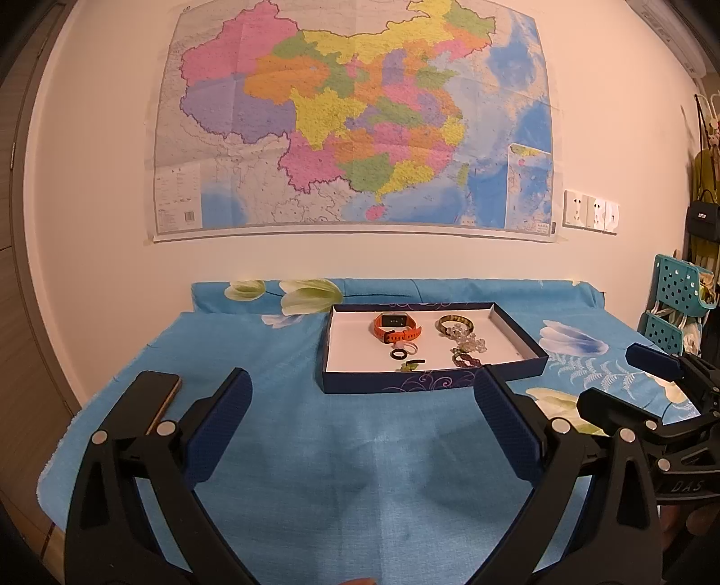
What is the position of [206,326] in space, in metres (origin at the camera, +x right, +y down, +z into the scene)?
(-0.273, 0.063, 0.430)

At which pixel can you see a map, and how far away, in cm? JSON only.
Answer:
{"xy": [356, 117], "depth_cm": 43.9}

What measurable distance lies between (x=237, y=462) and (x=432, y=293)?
0.45 metres

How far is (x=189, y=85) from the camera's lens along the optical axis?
384mm

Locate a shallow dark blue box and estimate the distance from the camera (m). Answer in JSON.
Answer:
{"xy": [431, 381], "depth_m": 0.300}

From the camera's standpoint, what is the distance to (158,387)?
10.30 inches

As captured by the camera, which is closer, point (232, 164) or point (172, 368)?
point (172, 368)

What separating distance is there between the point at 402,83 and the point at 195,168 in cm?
44.4

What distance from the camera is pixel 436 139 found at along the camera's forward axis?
0.46 metres

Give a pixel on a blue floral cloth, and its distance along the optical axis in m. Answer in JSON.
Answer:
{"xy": [351, 450], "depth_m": 0.226}

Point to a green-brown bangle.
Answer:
[455,318]

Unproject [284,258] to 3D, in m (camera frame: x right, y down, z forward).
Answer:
(-0.152, -0.064, 0.528)

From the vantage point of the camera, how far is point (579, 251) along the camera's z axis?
0.54 m

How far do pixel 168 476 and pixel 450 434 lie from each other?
260 mm

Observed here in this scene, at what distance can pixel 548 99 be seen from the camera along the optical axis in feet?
1.36

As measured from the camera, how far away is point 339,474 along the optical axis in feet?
0.65

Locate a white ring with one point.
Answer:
[412, 346]

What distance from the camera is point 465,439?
0.23 metres

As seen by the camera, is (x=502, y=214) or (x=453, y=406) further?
(x=502, y=214)

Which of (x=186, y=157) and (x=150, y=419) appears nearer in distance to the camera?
(x=150, y=419)

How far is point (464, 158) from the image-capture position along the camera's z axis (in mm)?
470

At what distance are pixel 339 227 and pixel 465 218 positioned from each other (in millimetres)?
250

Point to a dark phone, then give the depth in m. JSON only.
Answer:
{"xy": [148, 400], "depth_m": 0.237}
